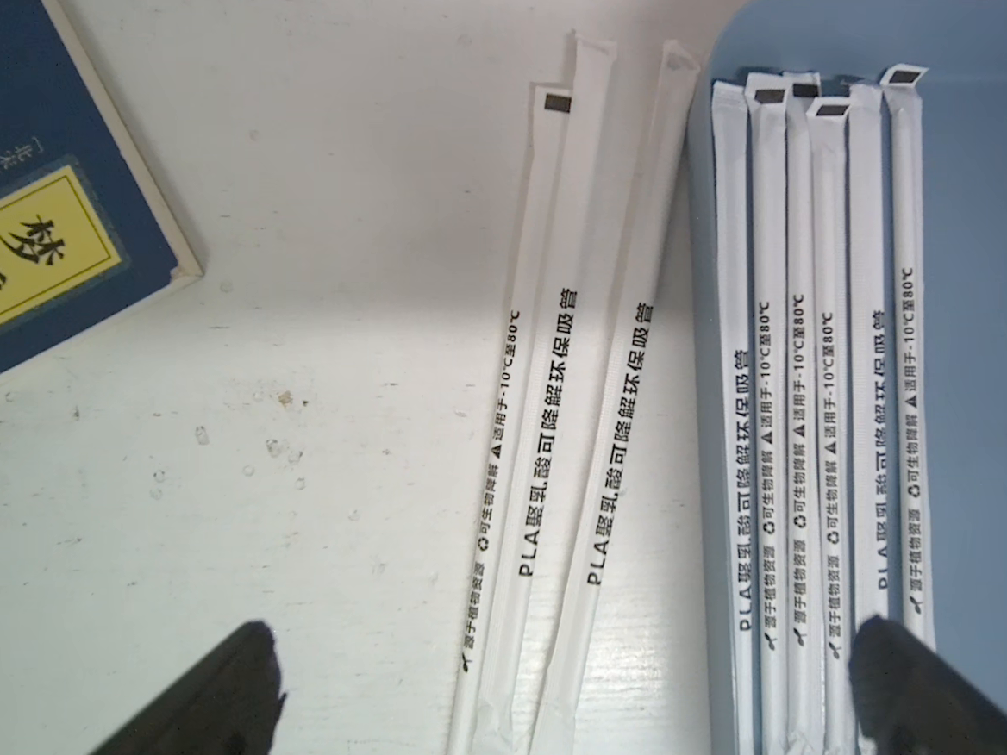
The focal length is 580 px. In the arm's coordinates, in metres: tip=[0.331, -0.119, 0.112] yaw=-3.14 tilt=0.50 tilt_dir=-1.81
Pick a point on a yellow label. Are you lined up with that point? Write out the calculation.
Yellow label: pixel (17, 252)
Going straight down, the gripper lands at: (542, 486)
Offset right in the image ≈ -0.153 m
Offset up in the image ≈ 0.071 m
Image right, in the arm's axes = (cos(yaw), sin(yaw)) = (cos(-3.14), sin(-3.14)) = (-1.000, -0.002)
Image up, in the arm's axes = (-sin(yaw), cos(yaw)) = (0.002, -1.000)
Move = offset right · image right + offset up · image up = -0.153 · (-1.000, -0.002) + 0.071 · (0.002, -1.000) = (0.153, -0.071) m
New position = tip + move = (0.331, -0.119) + (0.153, -0.071) = (0.484, -0.190) m
Length of the move = √(0.153² + (-0.071)²) = 0.169 m
Lined up (within 0.02 m)? 0.169 ≥ 0.02, so no
